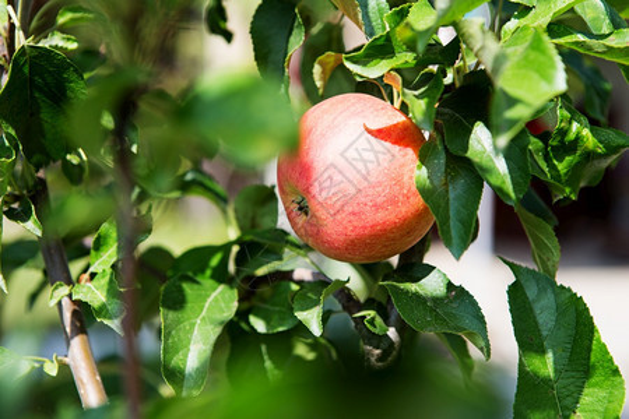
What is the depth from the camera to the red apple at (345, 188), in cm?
73.2
